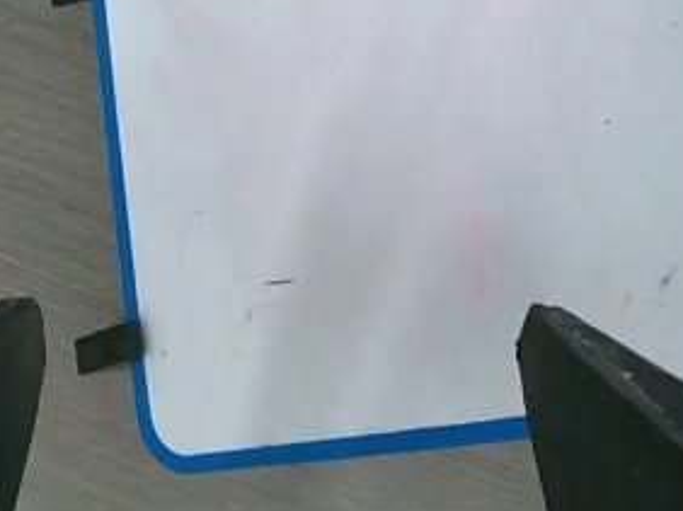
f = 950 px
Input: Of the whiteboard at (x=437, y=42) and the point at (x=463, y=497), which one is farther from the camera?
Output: The point at (x=463, y=497), I'd say.
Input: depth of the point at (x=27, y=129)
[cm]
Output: About 37.0 centimetres from the camera.
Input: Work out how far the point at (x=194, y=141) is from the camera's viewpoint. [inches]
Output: 12.3 inches or so.
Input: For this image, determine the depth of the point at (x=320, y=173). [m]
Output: Depth: 0.284 metres.
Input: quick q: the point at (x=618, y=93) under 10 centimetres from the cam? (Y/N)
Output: N.
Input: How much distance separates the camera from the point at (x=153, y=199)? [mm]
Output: 322 millimetres.
